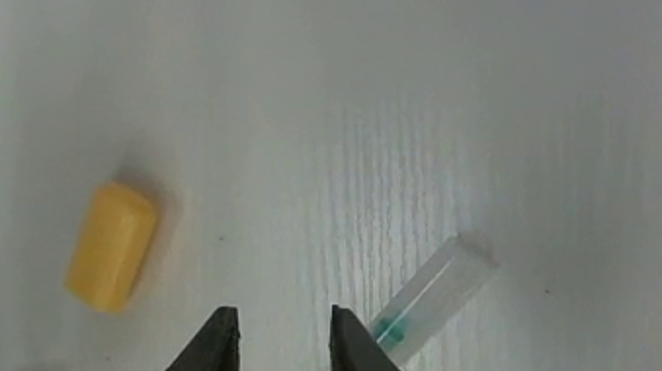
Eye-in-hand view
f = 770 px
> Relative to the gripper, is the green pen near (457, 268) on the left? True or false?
False.
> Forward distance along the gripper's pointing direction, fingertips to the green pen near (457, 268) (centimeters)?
The fingertips would draw even with the green pen near (457, 268) after a forward move of 4.8 centimeters.
